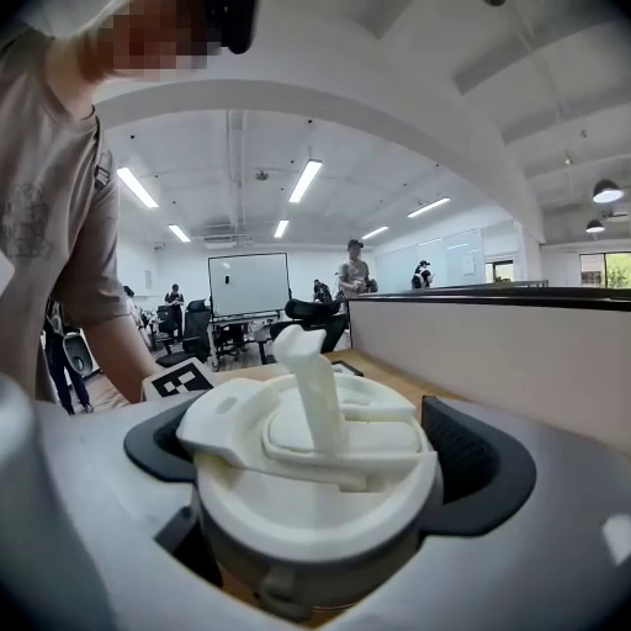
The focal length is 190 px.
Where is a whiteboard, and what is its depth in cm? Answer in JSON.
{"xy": [248, 284], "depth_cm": 272.6}
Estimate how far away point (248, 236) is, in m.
5.606
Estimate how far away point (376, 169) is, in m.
3.503
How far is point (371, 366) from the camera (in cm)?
66.6
